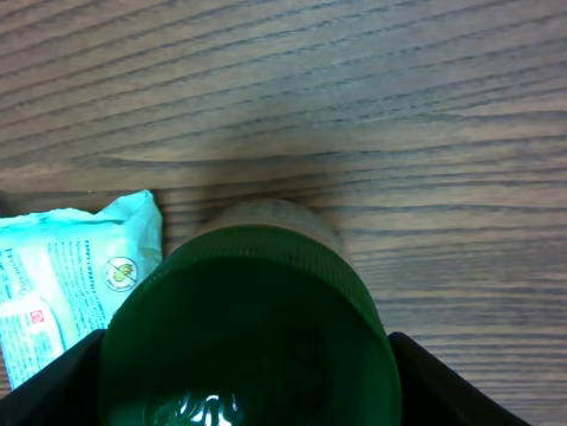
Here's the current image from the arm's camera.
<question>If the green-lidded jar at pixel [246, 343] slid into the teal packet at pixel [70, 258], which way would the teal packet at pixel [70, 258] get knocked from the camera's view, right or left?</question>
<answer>left</answer>
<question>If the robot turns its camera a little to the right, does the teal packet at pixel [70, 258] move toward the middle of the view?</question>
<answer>no</answer>
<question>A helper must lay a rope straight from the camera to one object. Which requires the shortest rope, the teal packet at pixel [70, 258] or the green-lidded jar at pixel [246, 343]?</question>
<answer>the green-lidded jar</answer>
